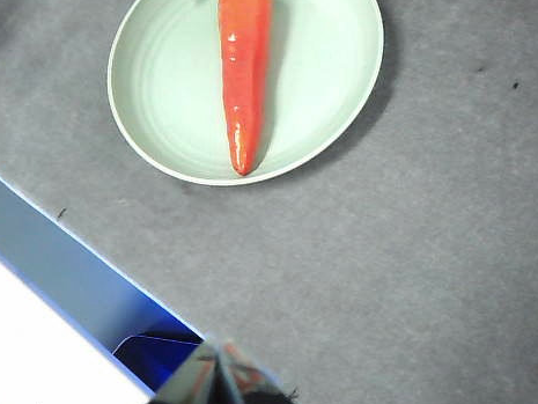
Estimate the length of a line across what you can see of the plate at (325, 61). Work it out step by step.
Physical span ≈ 19.4 cm
Edges: (107, 81), (376, 81)
Apparent span = 376 - 107 = 269 px
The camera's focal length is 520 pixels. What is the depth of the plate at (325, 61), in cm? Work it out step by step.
Depth = focal length · physical span / apparent span = 520 · 19.4 / 269 = 37.5 cm
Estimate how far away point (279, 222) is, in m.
0.358
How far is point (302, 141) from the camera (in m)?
0.360
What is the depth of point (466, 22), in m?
0.361
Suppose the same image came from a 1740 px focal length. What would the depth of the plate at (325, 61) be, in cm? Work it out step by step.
Depth = focal length · physical span / apparent span = 1740 · 19.4 / 269 = 125.5 cm
